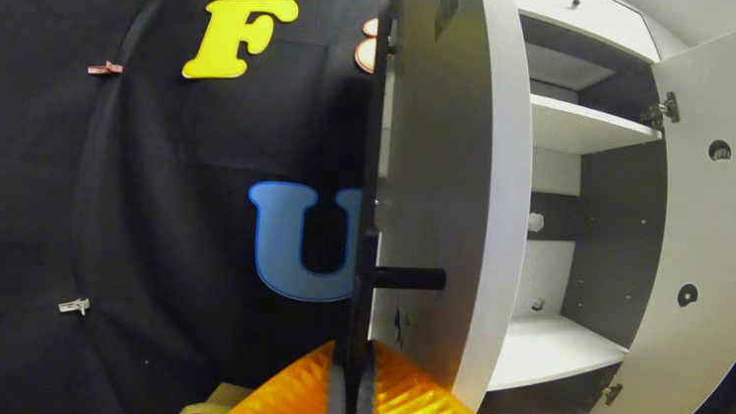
The 3D distance between point (506, 71) and point (285, 9) comes to 58.5 cm.
The range from the camera to point (162, 94) is 47.4 cm.
The distance between the lens and point (506, 71) is 9.0 cm.
The 3D distance between point (266, 210) and point (162, 94) comes to 33.4 cm.
The depth of point (258, 308) is 51.5 cm.
The distance between the lens and point (258, 97) is 49.1 cm.
